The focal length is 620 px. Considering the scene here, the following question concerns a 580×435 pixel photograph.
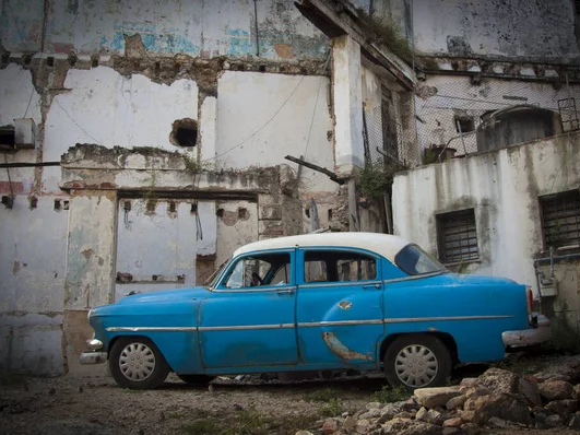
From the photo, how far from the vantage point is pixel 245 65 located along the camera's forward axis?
17.3 m

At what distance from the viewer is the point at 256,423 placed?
4786 millimetres

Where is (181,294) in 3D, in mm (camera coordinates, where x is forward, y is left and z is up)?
(6777, 1184, -843)

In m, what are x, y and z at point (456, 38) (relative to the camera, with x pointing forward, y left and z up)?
(16.88, -4.53, 4.88)

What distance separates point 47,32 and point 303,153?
25.9ft

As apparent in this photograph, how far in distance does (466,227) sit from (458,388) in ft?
20.5

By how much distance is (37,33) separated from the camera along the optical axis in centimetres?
1721

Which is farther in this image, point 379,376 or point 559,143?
point 559,143

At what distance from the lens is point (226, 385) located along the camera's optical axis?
282 inches

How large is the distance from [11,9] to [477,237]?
1434 cm

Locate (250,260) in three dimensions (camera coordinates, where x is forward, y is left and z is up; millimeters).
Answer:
(6786, 431, -473)

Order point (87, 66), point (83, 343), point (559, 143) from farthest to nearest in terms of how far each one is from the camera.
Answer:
point (87, 66)
point (83, 343)
point (559, 143)

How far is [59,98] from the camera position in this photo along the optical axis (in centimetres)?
1681

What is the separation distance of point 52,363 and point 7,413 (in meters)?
10.6

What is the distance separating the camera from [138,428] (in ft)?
15.8

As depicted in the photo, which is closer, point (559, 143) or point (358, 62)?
point (559, 143)

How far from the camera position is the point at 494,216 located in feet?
34.6

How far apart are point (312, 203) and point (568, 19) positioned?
934 cm

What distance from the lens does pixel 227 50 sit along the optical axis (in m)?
17.4

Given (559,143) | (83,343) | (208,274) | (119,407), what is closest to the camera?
(119,407)

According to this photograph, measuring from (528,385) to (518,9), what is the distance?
15.0 metres

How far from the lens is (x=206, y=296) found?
6623 millimetres

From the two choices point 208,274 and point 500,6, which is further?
point 500,6
